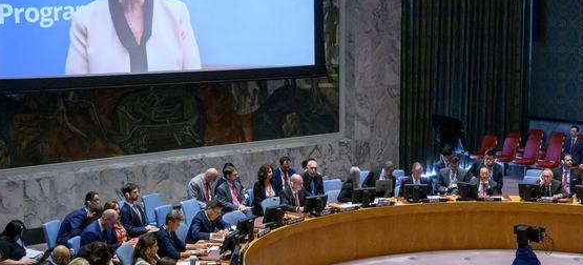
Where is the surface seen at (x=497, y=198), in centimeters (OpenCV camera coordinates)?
(273, 87, 1481)

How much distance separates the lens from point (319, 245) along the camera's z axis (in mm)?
13790

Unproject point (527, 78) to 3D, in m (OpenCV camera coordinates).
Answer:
(4.66, -1.07, 21.98)

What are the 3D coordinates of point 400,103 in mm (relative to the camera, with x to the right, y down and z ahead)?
(1902, -505, 19633)

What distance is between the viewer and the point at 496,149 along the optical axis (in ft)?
69.4

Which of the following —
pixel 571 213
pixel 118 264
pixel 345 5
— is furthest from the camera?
pixel 345 5

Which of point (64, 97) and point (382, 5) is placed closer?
point (64, 97)

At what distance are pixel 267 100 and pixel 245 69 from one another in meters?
1.06

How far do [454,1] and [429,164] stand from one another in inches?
119

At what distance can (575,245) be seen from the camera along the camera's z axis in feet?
48.0

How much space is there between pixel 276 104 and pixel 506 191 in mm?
4161

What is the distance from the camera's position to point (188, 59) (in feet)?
53.2

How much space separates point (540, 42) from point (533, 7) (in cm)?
69

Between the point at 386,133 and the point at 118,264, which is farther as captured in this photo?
the point at 386,133

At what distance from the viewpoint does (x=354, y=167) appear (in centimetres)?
1742

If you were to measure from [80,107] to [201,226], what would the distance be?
3773 mm

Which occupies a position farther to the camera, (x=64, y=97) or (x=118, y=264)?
(x=64, y=97)

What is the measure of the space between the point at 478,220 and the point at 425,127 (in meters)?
5.55

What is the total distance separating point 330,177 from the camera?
18542mm

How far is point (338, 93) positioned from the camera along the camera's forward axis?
18.7 metres

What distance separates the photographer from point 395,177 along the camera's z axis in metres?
15.6

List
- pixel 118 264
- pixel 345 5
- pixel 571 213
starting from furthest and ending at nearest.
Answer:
pixel 345 5
pixel 571 213
pixel 118 264

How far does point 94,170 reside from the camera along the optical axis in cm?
1554
